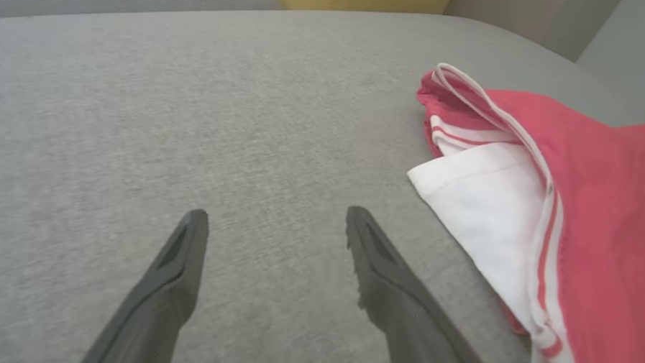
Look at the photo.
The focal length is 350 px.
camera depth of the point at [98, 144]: 0.148 m.
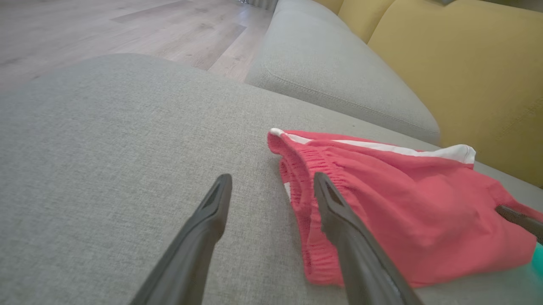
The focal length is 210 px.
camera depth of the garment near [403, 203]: 0.138 m.
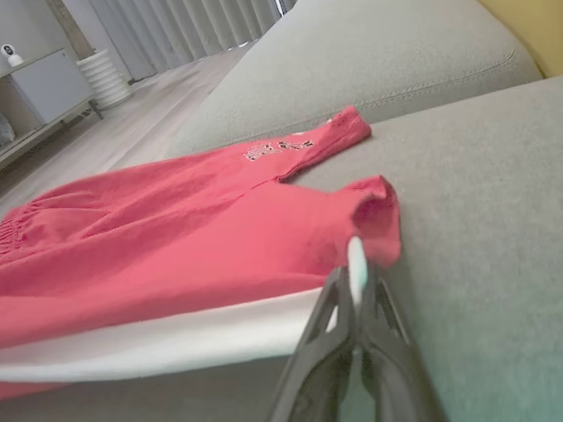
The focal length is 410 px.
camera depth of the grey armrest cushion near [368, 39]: 0.643 m.
